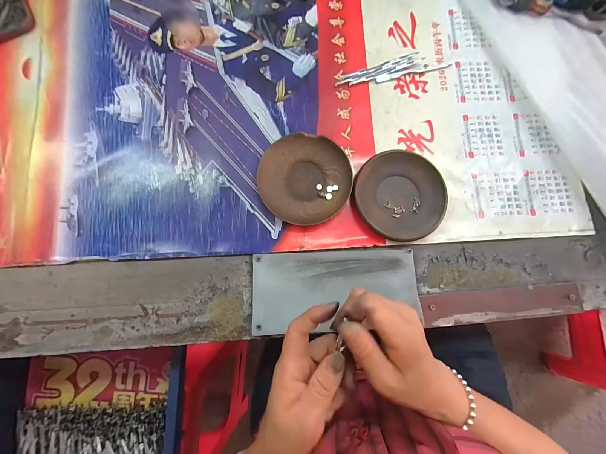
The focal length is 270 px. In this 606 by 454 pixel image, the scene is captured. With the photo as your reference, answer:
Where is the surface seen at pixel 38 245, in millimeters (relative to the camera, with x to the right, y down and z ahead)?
(-319, 23, 321)

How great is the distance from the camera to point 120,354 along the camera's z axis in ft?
1.52

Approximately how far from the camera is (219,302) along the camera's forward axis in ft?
1.05

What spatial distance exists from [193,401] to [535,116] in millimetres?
715

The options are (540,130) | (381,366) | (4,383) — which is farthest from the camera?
(4,383)

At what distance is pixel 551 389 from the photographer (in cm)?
95.2

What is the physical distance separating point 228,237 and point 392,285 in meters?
0.21

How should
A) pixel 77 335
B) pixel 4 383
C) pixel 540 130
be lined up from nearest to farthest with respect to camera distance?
pixel 77 335, pixel 540 130, pixel 4 383

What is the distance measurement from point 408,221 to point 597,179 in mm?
250

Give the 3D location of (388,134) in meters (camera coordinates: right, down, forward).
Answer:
(0.115, -0.125, 0.358)

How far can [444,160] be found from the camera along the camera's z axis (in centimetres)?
35.5

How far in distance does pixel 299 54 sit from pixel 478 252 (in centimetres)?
35.8

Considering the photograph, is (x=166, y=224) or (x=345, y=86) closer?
(x=166, y=224)

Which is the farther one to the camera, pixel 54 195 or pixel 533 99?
pixel 533 99

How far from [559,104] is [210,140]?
0.47 m

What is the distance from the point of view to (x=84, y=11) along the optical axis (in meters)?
0.36

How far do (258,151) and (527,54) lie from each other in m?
0.41

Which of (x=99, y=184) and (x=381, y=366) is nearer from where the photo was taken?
(x=381, y=366)

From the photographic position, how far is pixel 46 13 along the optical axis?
0.36 m

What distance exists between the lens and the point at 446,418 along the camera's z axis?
0.744ft

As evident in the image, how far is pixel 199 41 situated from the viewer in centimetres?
36.6

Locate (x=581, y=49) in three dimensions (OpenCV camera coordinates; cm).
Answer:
(39.8, -25.3, 38.0)

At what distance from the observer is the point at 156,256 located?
0.32 m
